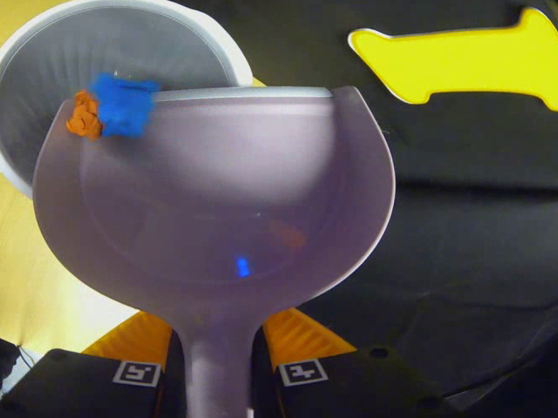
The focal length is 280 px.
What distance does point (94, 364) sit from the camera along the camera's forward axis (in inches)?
2.33

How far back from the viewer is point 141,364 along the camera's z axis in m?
0.068

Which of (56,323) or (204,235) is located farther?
(56,323)

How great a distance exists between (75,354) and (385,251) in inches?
26.51

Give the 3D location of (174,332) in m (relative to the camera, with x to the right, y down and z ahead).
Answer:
(-0.041, 0.063, 0.101)

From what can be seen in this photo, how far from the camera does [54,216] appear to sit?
0.112 m

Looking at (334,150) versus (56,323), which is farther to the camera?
(56,323)

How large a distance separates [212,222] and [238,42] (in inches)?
15.91

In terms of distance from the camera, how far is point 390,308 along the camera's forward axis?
0.631 meters

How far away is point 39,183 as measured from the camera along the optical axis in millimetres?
106

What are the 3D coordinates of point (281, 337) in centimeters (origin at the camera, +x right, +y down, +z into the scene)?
(0.4, 6.2, 10.4)

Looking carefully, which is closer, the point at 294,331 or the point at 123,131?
the point at 294,331

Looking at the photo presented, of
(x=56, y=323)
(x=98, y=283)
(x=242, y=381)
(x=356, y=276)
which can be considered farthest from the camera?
(x=356, y=276)

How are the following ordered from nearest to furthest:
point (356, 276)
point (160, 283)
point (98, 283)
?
point (98, 283)
point (160, 283)
point (356, 276)

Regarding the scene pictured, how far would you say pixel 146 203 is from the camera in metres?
0.159

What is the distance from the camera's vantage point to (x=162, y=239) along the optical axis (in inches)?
6.16

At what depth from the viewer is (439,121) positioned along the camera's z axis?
14.34 inches

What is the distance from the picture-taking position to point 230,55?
0.776ft

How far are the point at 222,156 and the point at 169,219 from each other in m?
0.058

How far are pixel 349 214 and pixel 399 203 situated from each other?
20.45 inches

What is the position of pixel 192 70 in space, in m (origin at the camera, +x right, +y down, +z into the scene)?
(-0.094, -0.183, 0.262)

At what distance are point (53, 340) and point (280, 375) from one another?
1.632 feet

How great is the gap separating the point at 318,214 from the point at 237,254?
5.9 cm
